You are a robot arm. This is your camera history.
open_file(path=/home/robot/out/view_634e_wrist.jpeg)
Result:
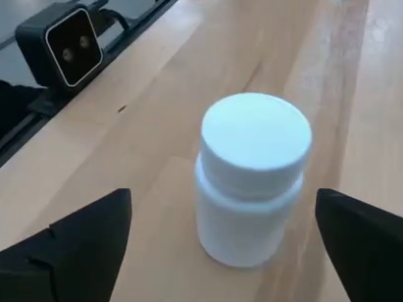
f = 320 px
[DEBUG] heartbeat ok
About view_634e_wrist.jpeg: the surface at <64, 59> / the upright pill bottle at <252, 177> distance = 6.5 inches.
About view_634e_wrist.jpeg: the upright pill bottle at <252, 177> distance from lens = 3.8 inches.
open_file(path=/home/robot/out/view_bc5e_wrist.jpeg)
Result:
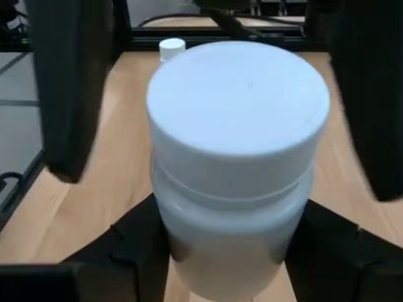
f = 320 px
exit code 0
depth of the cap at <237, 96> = 2.3 inches.
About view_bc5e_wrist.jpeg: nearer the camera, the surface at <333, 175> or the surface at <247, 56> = The surface at <247, 56>.
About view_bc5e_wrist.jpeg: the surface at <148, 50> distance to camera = 22.8 inches.
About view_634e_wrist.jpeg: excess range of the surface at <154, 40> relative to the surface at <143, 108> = 2.3 inches.
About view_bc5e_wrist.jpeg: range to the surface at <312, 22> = 21.1 inches.
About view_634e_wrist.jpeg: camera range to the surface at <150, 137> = 7.7 inches.
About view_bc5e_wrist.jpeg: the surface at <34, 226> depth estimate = 11.4 inches.
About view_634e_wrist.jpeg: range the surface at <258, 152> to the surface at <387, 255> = 1.6 inches.
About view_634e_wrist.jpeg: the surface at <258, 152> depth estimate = 3.8 inches.
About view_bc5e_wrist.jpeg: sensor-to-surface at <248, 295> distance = 3.8 inches.
